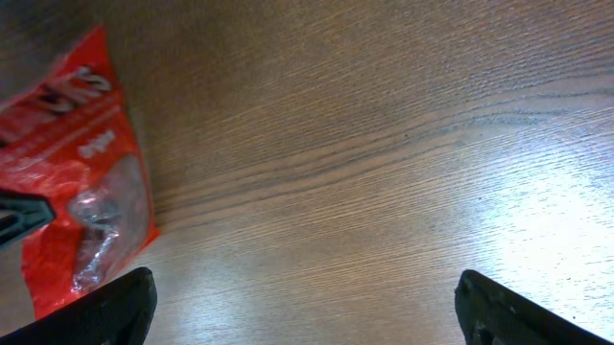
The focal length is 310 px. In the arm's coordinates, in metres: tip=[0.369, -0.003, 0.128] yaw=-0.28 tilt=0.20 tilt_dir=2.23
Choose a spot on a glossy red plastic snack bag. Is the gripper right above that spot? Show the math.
Glossy red plastic snack bag: at (71, 162)
Going straight down, the gripper lands at: (335, 162)
Gap right in the image ≈ -0.152 m
Gap up in the image ≈ 0.010 m
Image right, in the arm's axes = (cos(yaw), sin(yaw)) = (cos(-0.28), sin(-0.28)) = (0.961, -0.276)
Image up, in the arm's axes = (-sin(yaw), cos(yaw)) = (0.276, 0.961)
Move = gap right · image right + gap up · image up = -0.152 · (0.961, -0.276) + 0.010 · (0.276, 0.961) = (-0.143, 0.052) m
New position = tip + move = (0.369, -0.003) + (-0.143, 0.052) = (0.226, 0.049) m
Length of the move = √((-0.143)² + 0.052²) = 0.152 m
Lined up (within 0.02 m)? 0.152 ≥ 0.02, so no
